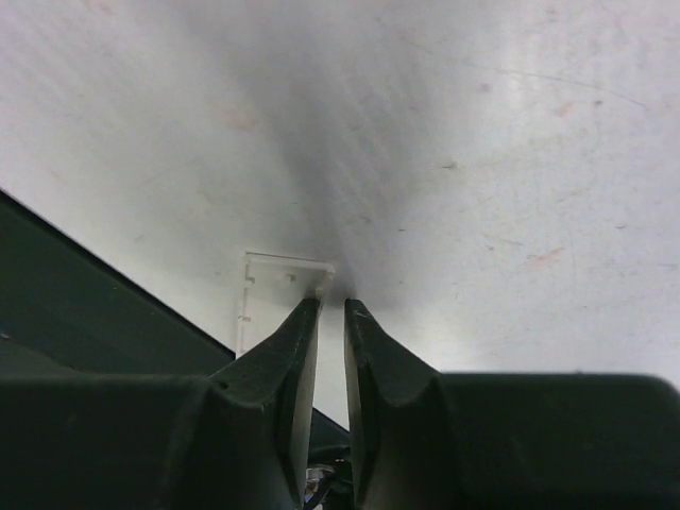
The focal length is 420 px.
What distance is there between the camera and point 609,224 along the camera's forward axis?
121mm

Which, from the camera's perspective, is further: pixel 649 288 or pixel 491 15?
pixel 649 288

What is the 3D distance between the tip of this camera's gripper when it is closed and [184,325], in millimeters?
58

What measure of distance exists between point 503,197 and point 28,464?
0.11 m

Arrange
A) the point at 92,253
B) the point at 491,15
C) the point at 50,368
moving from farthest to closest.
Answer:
the point at 50,368, the point at 92,253, the point at 491,15

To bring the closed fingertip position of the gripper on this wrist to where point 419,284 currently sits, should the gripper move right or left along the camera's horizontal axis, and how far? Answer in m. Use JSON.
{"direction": "right", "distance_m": 0.031}

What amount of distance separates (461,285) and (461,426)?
0.12m

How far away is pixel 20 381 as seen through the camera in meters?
0.03

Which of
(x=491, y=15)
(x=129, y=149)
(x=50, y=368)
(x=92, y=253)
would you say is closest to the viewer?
(x=491, y=15)

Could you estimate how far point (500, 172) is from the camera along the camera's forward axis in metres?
0.11

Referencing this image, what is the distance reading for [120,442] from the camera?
3.1 cm

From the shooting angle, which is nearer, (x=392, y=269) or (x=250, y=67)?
(x=250, y=67)

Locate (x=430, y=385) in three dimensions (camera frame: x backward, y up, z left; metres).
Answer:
(-0.035, -0.011, -0.008)

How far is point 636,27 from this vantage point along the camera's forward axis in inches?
3.13

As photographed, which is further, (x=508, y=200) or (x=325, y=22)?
(x=508, y=200)

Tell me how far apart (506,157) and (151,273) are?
11.2cm

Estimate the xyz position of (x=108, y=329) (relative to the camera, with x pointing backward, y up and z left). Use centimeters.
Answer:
(-16.2, -3.0, 9.0)

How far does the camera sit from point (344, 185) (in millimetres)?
108

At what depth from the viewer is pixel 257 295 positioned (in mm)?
145

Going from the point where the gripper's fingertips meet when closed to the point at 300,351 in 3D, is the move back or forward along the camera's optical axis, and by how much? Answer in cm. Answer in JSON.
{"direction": "back", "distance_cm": 5.5}

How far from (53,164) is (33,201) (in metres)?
0.02

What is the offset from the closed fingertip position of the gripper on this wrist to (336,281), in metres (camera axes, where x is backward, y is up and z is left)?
(0.009, 0.010, -0.002)

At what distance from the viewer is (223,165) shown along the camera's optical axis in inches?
4.06

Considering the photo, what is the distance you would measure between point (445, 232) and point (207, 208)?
0.07 meters

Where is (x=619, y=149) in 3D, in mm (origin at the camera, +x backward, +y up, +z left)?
(-101, 25, -69)

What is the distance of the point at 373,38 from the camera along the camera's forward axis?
8.0 centimetres

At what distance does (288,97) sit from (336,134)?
14 millimetres
